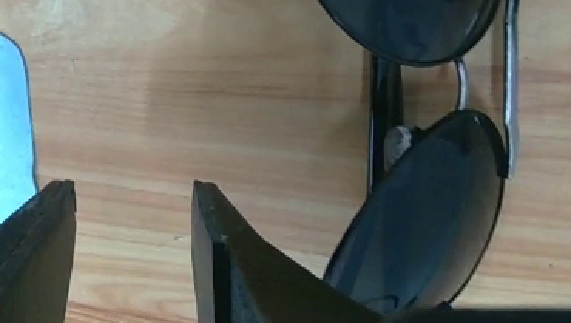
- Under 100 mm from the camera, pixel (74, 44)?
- No.
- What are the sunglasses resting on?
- a wood-grain surface
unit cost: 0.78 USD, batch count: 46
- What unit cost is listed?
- The listed unit cost is 0.78 USD.
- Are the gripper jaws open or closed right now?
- open
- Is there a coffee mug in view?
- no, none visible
